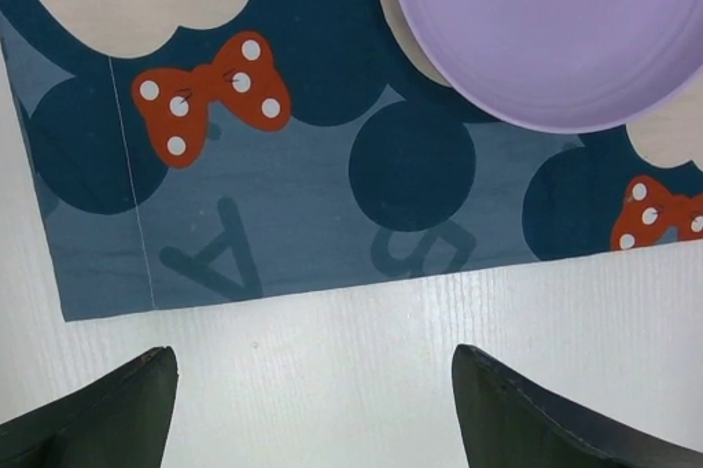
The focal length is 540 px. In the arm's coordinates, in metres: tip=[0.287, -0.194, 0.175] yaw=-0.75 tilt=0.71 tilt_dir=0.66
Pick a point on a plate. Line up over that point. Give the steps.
Plate: pixel (559, 47)
Spot straight below the gripper: (276, 279)
Error right in the picture ~ 0.154 m
Error up in the picture ~ 0.126 m
Picture right, in the arm's axes = (cos(yaw), sin(yaw)) = (cos(-0.75), sin(-0.75)) = (0.732, -0.682)
Picture up, in the arm's axes = (-sin(yaw), cos(yaw)) = (0.682, 0.732)
Move = error right * picture right + error up * picture up = 0.154 * (0.732, -0.682) + 0.126 * (0.682, 0.732) = (0.199, -0.013) m
Target = tip + move = (0.287, -0.194) + (0.199, -0.013) = (0.486, -0.207) m
Distance to move = sqrt(0.199**2 + (-0.013)**2) = 0.199 m
Lined up already (within 0.02 m)? 0.199 >= 0.02, so no
